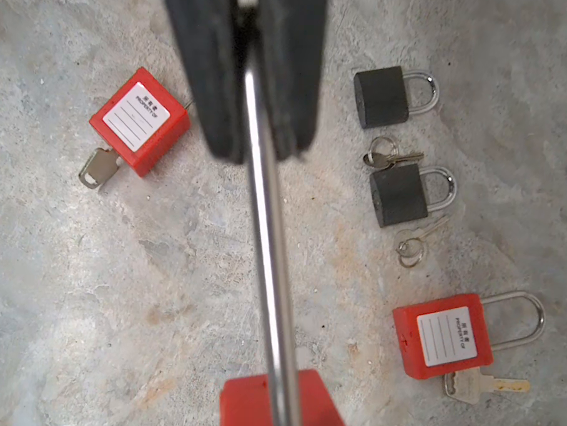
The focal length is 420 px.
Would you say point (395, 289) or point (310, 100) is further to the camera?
point (395, 289)

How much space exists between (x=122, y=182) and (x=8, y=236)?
0.077m

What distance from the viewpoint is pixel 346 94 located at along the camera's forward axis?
0.285 metres

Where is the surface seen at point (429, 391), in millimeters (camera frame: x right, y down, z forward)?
(89, 104, 256)

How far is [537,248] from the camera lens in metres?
0.277

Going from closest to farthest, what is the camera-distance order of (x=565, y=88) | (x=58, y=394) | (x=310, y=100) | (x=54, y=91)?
(x=310, y=100), (x=58, y=394), (x=54, y=91), (x=565, y=88)

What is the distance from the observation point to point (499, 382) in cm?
25.9

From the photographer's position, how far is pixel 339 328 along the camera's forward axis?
0.258 meters

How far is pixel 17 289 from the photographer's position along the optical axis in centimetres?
24.7

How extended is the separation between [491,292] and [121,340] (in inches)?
9.11

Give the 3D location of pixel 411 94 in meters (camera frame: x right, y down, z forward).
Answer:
(0.081, -0.069, 0.289)

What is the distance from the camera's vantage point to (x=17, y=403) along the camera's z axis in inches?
9.24

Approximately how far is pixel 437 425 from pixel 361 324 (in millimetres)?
73

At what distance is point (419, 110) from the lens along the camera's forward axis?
0.280 m

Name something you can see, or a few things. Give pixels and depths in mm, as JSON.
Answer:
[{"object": "key", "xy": [100, 169], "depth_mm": 251}]

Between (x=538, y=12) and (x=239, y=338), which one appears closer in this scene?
(x=239, y=338)

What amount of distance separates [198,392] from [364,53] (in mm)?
227

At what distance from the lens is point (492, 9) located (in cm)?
30.3
